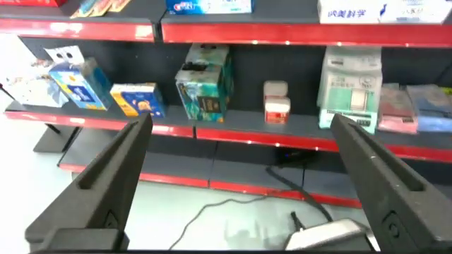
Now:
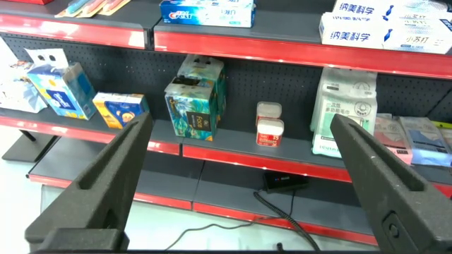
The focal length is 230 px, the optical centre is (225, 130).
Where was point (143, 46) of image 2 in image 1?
[152, 39]
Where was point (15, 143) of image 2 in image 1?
[43, 136]
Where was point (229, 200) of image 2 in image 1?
[242, 176]
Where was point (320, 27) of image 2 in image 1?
[318, 7]
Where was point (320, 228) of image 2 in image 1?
[331, 198]
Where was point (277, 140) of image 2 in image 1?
[285, 117]
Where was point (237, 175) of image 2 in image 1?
[249, 153]
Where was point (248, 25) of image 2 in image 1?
[249, 11]
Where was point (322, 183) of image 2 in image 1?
[332, 155]
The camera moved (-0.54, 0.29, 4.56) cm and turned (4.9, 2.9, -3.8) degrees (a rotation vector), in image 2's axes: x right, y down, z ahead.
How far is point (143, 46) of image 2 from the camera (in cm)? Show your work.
Same point in image 1: (152, 39)
Lens distortion: small
Without the rotation = (152, 39) rotated by (-4.9, -2.9, 3.8) degrees = (147, 55)
Parallax in y = 55 - 46 = 9 px, too small to triangulate
Depth by eye ≈ 49.2 cm
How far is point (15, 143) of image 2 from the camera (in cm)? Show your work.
Same point in image 1: (43, 136)
Lens distortion: small
Without the rotation = (43, 136) rotated by (-4.9, -2.9, 3.8) degrees = (22, 143)
Parallax in x = 22 - 15 = 7 px, too small to triangulate
Depth by eye ≈ 122.0 cm
